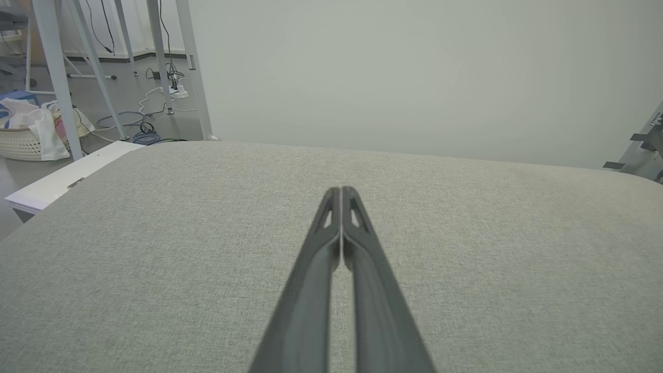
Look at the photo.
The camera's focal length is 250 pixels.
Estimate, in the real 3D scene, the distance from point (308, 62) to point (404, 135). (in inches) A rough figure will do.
12
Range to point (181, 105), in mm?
1610
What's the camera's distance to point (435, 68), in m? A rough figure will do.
0.58
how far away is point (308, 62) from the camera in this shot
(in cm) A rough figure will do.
59
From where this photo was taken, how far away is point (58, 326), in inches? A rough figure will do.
7
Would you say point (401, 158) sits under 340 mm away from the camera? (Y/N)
N.
